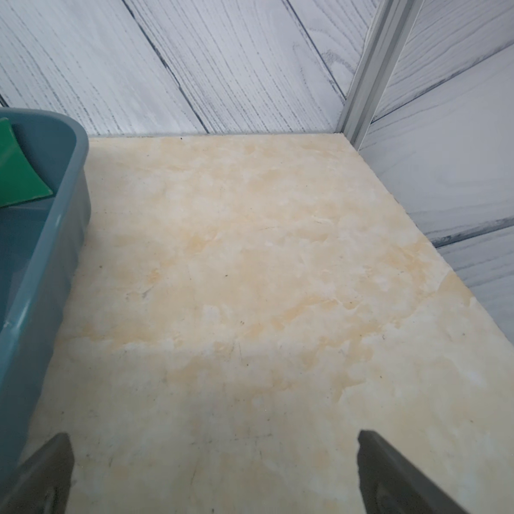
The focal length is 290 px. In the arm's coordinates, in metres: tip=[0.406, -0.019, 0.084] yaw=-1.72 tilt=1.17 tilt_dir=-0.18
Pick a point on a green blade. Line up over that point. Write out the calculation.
Green blade: at (3, 169)
Where the gripper would land: (210, 468)
Offset right in the picture ≈ -0.172 m
Offset up in the picture ≈ 0.180 m
Picture right, in the arm's axes = (cos(yaw), sin(yaw)) = (cos(-1.72), sin(-1.72)) = (-0.149, -0.989)
Picture up, in the arm's axes = (-sin(yaw), cos(yaw)) = (0.989, -0.149)
Move = offset right * picture right + offset up * picture up = -0.172 * (-0.149, -0.989) + 0.180 * (0.989, -0.149) = (0.204, 0.143) m
Goal = tip + move = (0.406, -0.019) + (0.204, 0.143) = (0.610, 0.124) m
Length of the move = sqrt(0.204^2 + 0.143^2) = 0.249 m
Already lined up (within 0.02 m)? 0.249 >= 0.02, so no
